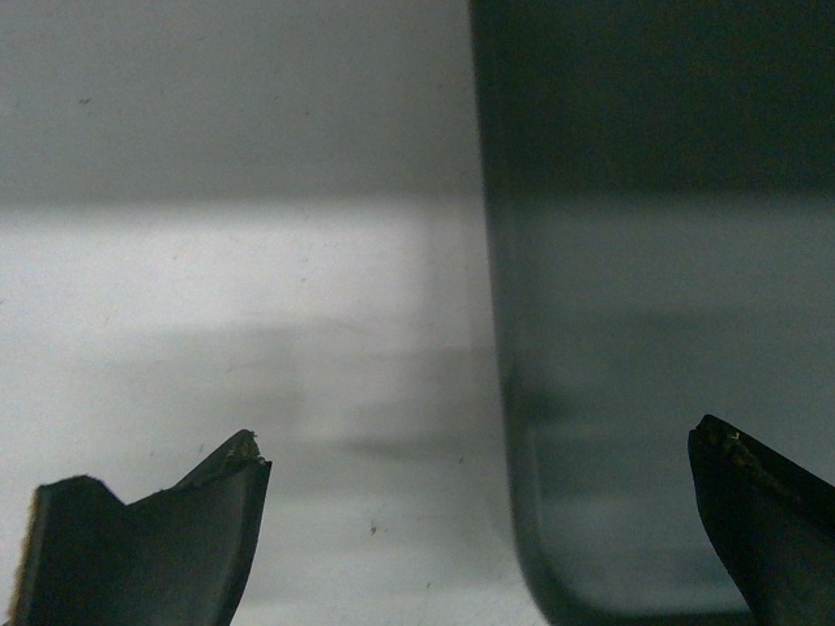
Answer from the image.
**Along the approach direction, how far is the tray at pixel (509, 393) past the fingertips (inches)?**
1.5

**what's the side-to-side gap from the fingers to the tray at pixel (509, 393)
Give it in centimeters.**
1.3 right

